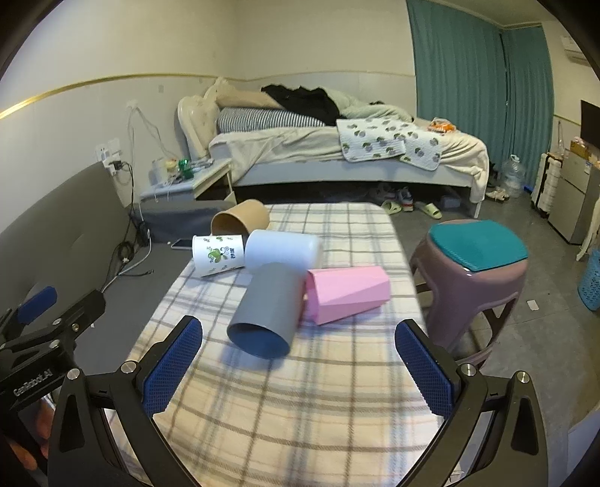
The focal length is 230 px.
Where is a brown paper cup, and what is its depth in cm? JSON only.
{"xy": [248, 217], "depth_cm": 39.2}
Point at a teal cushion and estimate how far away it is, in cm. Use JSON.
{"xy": [480, 244], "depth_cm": 43.6}
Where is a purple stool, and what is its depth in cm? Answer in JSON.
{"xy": [463, 293], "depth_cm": 39.7}
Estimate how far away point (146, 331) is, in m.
0.279
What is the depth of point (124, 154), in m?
0.871
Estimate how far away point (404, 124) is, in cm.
127.6
